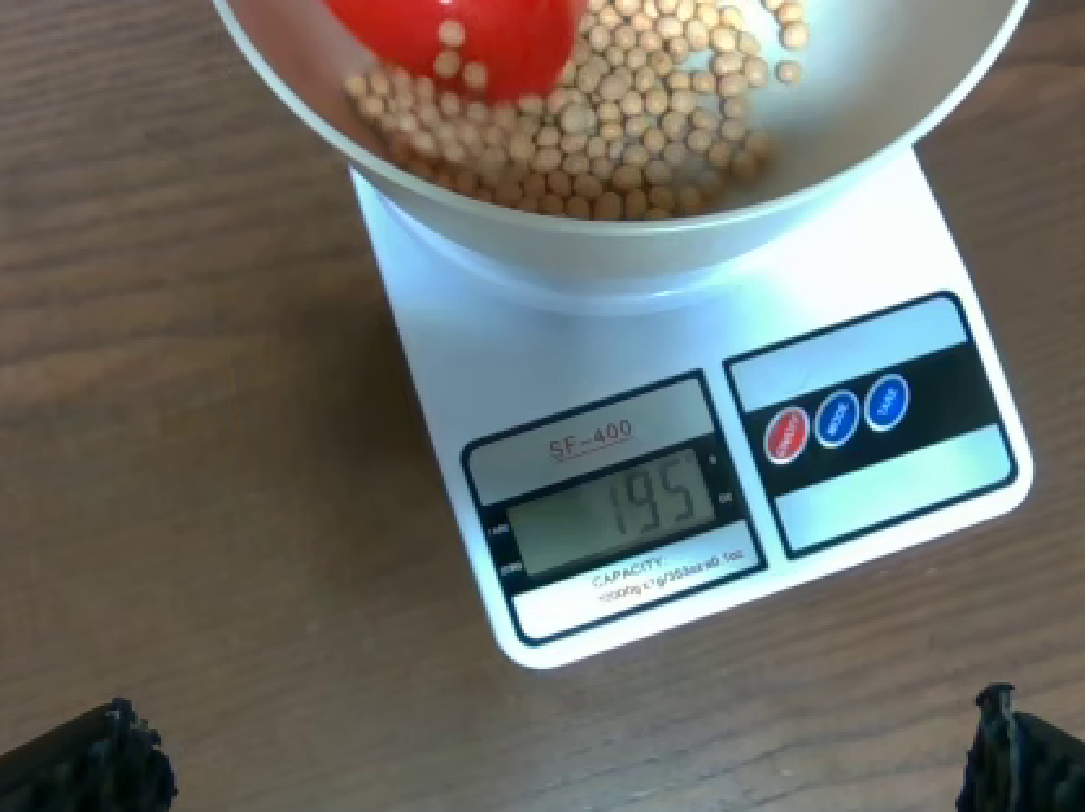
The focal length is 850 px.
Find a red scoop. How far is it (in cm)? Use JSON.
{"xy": [504, 47], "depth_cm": 20.5}
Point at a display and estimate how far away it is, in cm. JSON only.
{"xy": [645, 501], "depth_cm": 22.0}
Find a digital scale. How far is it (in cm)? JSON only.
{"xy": [730, 426], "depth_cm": 22.3}
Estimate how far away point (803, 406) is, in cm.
22.4
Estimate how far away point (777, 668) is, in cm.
23.0
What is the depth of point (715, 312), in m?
0.226
